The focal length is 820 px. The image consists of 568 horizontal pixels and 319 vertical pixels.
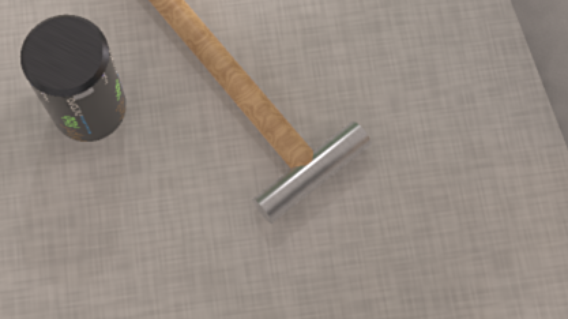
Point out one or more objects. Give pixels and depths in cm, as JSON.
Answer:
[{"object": "hammer", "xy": [241, 89], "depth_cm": 70.5}, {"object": "can", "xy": [74, 77], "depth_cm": 59.6}]

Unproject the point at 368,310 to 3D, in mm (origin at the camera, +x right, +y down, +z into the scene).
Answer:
(69, 125, 687)

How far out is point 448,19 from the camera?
765 mm

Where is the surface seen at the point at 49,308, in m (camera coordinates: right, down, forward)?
(-0.193, 0.123, 0.668)

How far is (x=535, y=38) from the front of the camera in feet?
2.445

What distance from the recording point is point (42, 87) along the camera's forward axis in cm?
59.3

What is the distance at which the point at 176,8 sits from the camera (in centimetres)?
72.1

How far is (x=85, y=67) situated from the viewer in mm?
598

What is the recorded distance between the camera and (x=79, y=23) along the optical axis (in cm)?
60.7

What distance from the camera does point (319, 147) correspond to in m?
0.701

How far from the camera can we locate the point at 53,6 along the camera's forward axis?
74.1 cm
